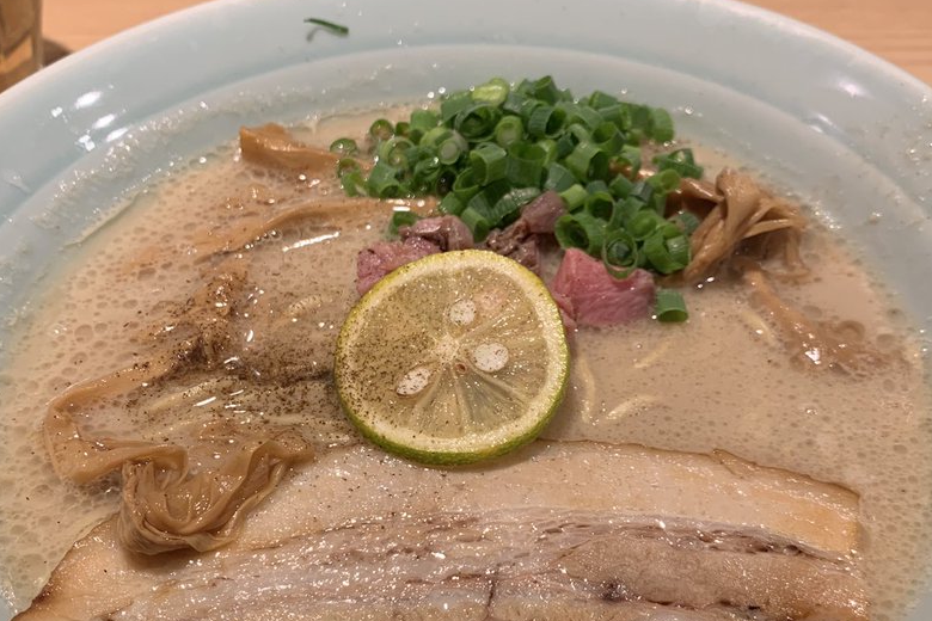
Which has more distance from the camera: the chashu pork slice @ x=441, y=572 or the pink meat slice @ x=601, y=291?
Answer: the pink meat slice
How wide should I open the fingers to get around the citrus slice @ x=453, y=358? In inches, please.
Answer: 1.8 in
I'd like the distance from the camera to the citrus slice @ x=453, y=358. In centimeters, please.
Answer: 27.7 cm
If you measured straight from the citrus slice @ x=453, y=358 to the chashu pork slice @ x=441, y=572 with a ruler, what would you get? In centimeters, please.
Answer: 4.6 cm
